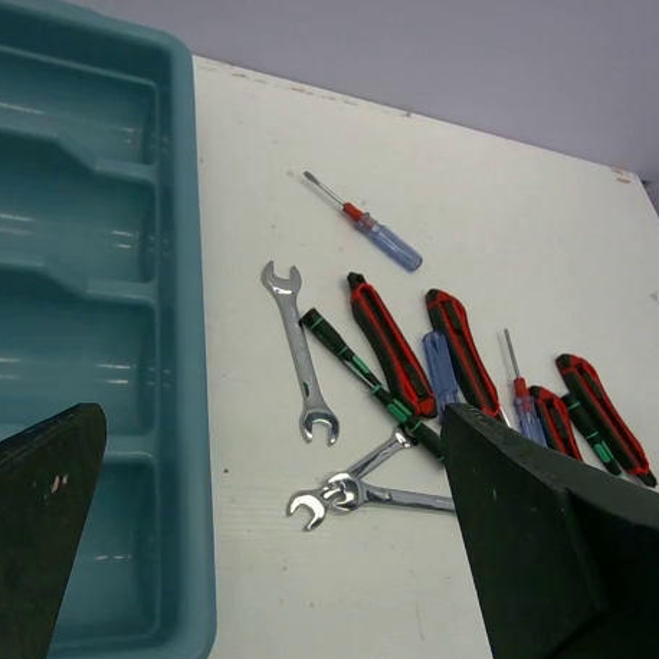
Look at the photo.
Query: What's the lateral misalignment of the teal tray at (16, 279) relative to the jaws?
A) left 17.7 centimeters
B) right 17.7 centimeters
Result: A
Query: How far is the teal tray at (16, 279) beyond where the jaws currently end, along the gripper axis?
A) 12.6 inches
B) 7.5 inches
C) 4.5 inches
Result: B
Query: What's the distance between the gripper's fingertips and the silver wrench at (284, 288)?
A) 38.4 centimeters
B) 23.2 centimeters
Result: A
